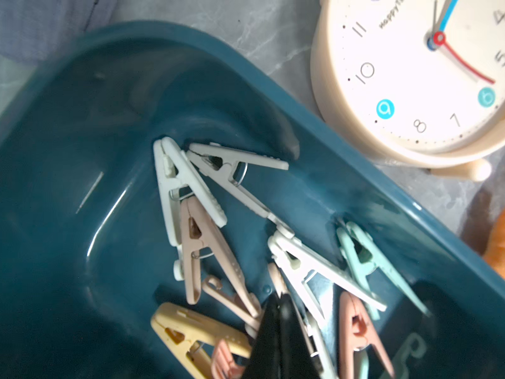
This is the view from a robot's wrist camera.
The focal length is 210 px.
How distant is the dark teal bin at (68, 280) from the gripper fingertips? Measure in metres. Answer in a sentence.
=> The gap from the gripper tips to the dark teal bin at (68, 280) is around 0.111 metres.
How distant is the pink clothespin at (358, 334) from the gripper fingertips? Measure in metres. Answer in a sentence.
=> The gap from the gripper tips to the pink clothespin at (358, 334) is around 0.069 metres.
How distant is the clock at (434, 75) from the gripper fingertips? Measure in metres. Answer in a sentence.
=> The gap from the gripper tips to the clock at (434, 75) is around 0.133 metres.
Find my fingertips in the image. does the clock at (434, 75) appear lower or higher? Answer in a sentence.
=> The clock at (434, 75) is higher in the image.
